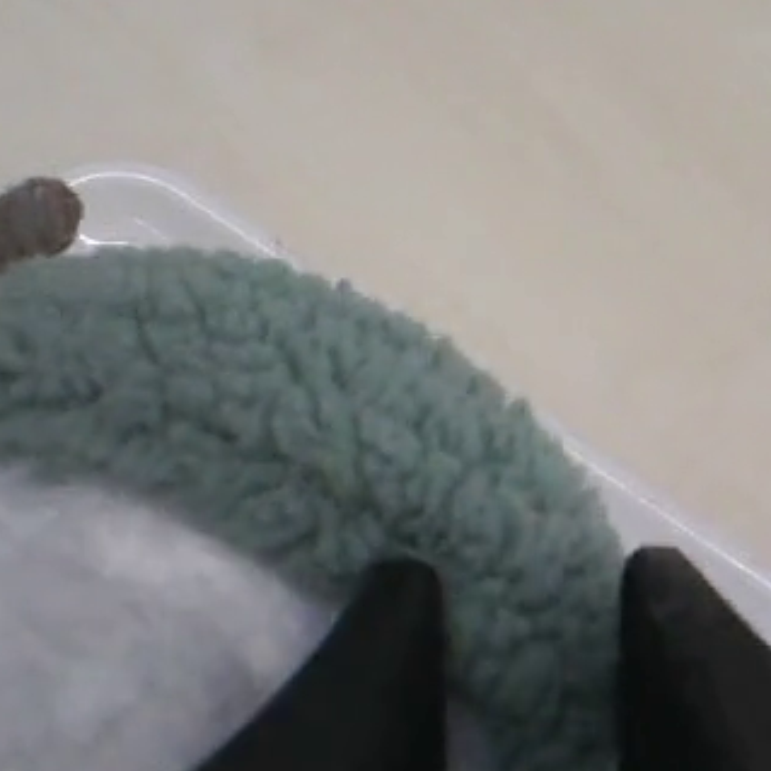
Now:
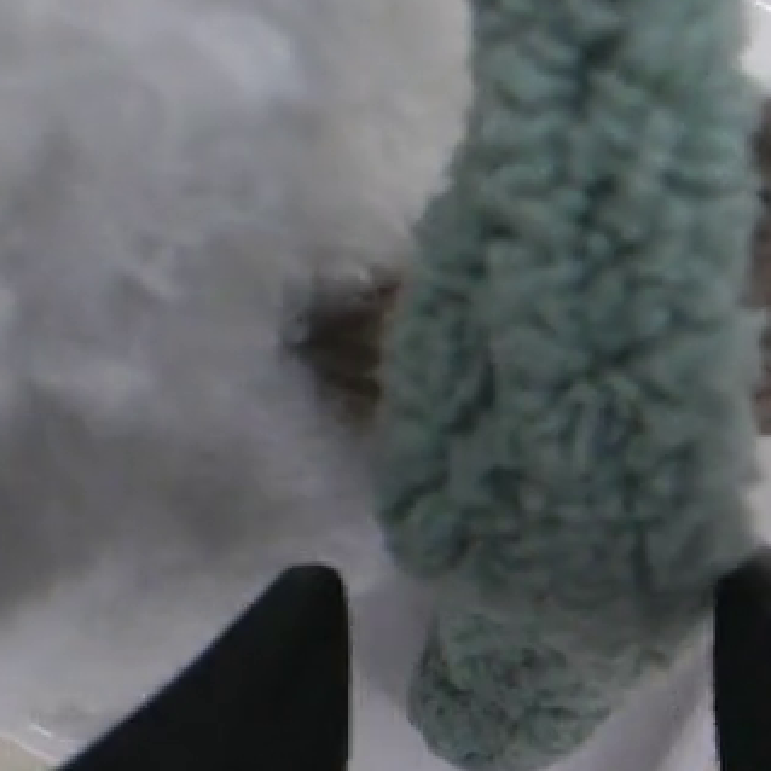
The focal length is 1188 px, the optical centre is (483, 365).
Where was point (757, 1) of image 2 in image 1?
hidden
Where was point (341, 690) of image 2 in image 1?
on the gripper
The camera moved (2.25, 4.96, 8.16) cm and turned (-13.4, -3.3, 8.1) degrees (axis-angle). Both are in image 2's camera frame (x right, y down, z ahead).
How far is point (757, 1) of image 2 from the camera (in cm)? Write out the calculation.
Match in image 1: hidden, so can't triangulate
Depth by eye ≈ 22.5 cm
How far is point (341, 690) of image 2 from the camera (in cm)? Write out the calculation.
Match in image 1: it moves with the camera, so can't triangulate
Depth by eye ≈ 11.3 cm
